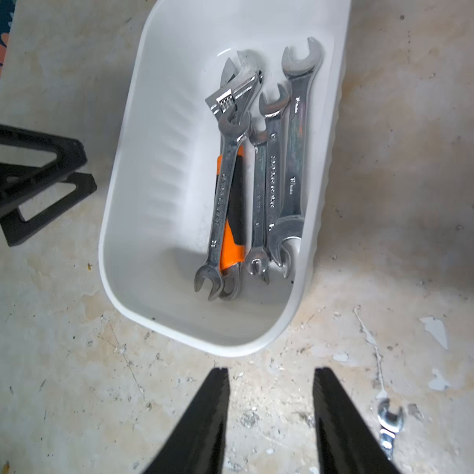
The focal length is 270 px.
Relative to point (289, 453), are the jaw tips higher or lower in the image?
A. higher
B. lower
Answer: A
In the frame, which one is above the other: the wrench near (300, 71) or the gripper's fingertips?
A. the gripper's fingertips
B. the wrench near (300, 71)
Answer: B
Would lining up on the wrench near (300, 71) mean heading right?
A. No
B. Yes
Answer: B
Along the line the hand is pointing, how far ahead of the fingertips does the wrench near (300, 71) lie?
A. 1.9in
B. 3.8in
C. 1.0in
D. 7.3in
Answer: D
